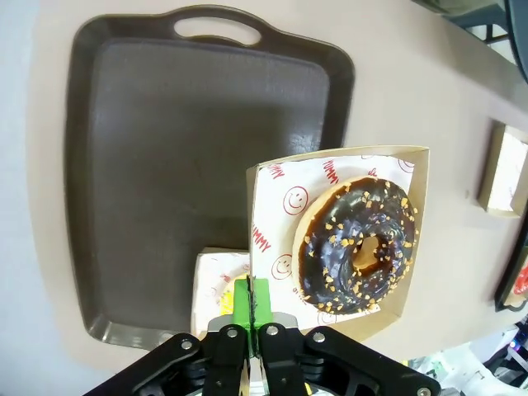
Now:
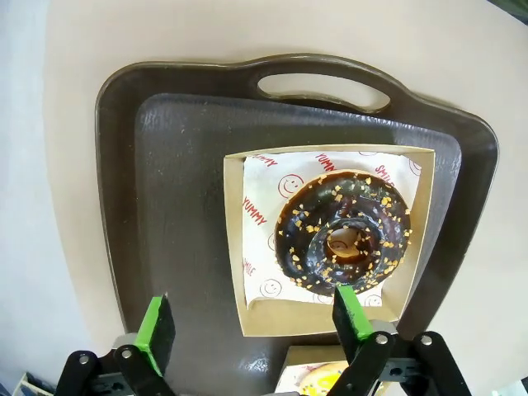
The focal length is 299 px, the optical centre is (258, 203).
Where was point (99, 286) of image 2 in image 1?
[47, 197]
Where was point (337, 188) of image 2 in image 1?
moved
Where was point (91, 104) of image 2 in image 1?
[65, 45]
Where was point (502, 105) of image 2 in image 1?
[367, 45]
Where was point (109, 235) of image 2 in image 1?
[63, 135]
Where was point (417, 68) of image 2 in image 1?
[288, 19]
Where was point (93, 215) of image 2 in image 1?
[52, 129]
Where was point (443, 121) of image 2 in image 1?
[307, 50]
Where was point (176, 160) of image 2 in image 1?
[117, 82]
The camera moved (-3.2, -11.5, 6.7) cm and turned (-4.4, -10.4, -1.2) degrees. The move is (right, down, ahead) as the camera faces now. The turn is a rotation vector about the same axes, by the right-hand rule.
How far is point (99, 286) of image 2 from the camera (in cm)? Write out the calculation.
Same point in image 1: (47, 197)
Lens distortion: too large to triangulate
Depth ≈ 25.4 cm
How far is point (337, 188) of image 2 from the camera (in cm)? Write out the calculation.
Same point in image 1: it moved, so can't triangulate
Depth ≈ 17.8 cm
